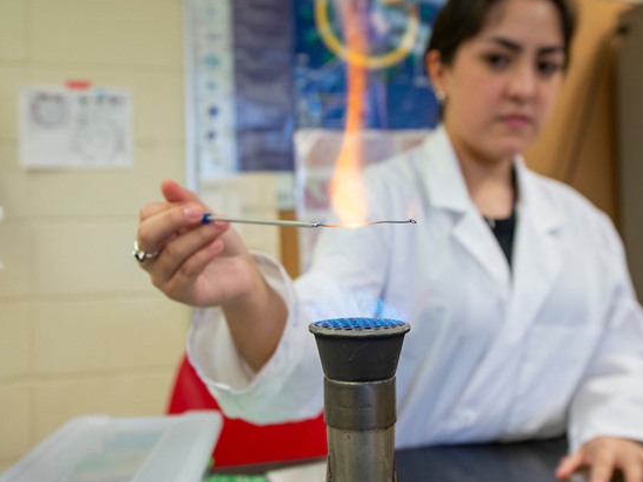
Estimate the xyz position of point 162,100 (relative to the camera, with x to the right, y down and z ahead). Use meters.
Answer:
(-0.46, -0.41, 1.71)

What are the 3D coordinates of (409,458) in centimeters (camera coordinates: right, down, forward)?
(14, 33, 91)

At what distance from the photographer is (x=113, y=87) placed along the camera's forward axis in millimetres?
1689

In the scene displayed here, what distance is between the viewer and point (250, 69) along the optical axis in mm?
1801

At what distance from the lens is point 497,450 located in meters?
0.94

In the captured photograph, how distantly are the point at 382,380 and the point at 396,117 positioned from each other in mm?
1655

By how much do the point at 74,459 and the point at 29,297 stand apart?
0.73 meters

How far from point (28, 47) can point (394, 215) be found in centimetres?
114

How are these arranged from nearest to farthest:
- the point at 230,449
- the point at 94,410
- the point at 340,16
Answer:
the point at 230,449
the point at 94,410
the point at 340,16

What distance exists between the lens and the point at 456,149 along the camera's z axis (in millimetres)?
1356

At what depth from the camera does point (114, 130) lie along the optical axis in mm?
1651

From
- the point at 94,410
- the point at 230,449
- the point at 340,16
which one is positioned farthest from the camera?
the point at 340,16

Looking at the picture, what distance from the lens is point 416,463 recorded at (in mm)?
881

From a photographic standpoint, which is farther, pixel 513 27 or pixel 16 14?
pixel 16 14

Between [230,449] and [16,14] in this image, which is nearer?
[230,449]

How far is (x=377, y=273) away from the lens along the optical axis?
1.16 m

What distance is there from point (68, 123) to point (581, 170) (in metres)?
1.71

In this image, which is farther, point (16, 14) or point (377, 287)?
point (16, 14)

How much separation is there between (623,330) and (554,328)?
154 mm

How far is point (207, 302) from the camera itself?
2.16ft

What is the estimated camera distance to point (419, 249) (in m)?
1.21

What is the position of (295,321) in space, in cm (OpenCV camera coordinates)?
(-3, 10, 76)

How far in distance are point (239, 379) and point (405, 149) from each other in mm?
1325
